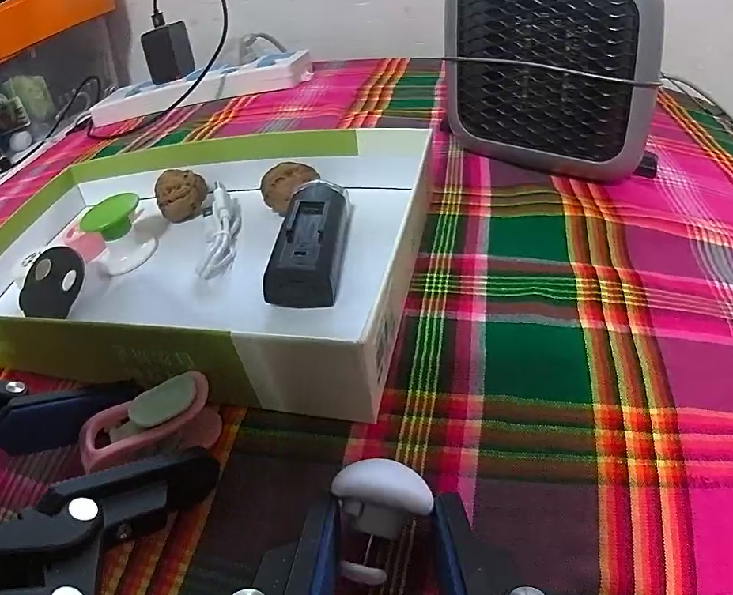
Could you estimate how far the spot at pixel (x=514, y=468) is from the camera?
(A) 27.6 cm (B) 12.8 cm
=> (B) 12.8 cm
is the spot at pixel (x=692, y=58) behind the spot at pixel (x=625, y=29) depth-wise
(A) No (B) Yes
=> (B) Yes
Length of the straight line joining the spot at pixel (x=692, y=58) and the spot at pixel (x=625, y=29)?
(A) 37.9 cm (B) 64.2 cm
=> (A) 37.9 cm
